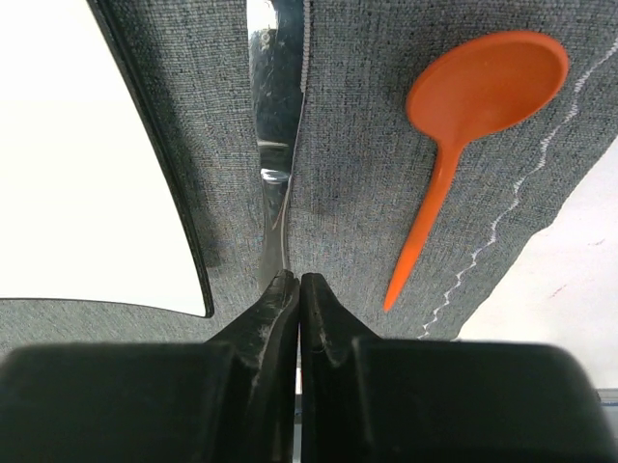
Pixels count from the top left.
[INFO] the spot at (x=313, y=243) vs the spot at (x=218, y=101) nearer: spot at (x=218, y=101)
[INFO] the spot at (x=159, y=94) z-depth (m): 0.117
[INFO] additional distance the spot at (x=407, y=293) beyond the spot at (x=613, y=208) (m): 0.058
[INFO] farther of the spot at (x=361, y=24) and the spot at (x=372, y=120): spot at (x=372, y=120)
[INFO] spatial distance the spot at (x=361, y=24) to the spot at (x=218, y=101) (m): 0.049
